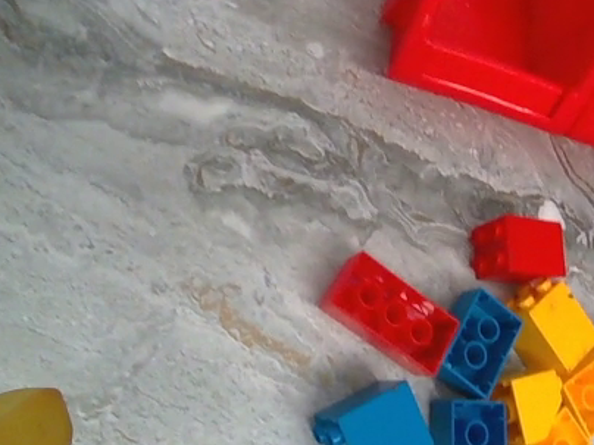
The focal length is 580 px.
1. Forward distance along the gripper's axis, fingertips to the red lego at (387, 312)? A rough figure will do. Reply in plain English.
Along where the gripper points, the separation between its tips and the red lego at (387, 312) is 17 centimetres.
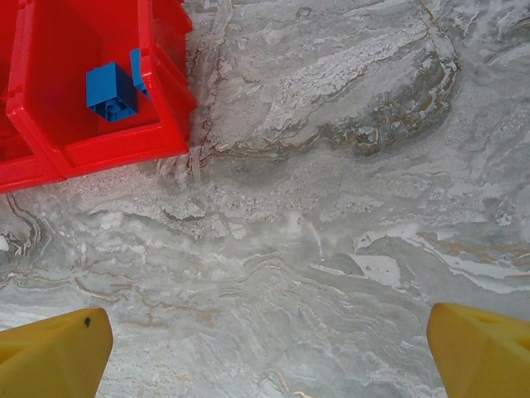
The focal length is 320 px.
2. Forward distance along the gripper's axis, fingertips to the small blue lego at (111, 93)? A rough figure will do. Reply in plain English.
Along where the gripper points, the separation between its tips and the small blue lego at (111, 93) is 23 centimetres.
